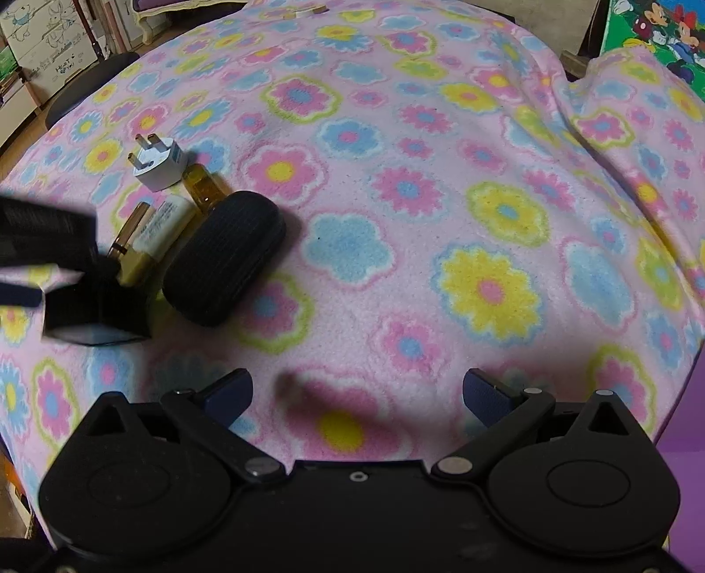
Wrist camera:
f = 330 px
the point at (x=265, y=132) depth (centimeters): 23.5
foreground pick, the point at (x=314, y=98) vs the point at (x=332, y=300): point at (x=332, y=300)
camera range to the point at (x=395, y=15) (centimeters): 34.5
